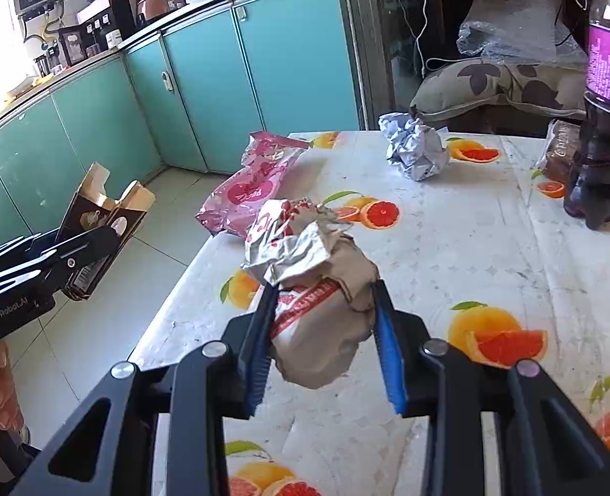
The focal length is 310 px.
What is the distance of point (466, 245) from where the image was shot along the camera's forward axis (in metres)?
0.235

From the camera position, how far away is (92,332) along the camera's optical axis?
867 millimetres

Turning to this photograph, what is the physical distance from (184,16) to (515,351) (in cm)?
126.1

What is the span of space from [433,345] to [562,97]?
0.709 m

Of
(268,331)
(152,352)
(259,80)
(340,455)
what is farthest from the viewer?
(259,80)

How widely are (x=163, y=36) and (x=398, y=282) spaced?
4.260 feet

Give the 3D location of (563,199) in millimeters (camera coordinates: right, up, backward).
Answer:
(249, 39, -225)

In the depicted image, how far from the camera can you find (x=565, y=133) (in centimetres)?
25.7

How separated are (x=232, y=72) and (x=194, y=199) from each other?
593 mm

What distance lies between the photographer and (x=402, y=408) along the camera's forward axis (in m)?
0.066

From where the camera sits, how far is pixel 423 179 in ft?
1.020

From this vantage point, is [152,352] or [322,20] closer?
[152,352]

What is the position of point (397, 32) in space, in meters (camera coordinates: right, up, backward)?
(0.190, 0.446, -0.522)

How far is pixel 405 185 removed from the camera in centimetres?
31.0

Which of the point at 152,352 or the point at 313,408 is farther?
the point at 152,352

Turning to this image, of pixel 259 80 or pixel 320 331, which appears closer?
pixel 320 331

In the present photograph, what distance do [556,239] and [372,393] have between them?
0.203m

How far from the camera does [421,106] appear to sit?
2.110ft

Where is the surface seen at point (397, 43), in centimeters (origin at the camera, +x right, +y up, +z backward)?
(18.8, 42.1, -53.1)

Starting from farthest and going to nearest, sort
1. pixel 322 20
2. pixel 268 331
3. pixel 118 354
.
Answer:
pixel 118 354, pixel 322 20, pixel 268 331

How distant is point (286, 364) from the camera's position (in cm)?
9.5

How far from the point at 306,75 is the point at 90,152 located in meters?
1.156

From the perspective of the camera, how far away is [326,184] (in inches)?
13.28
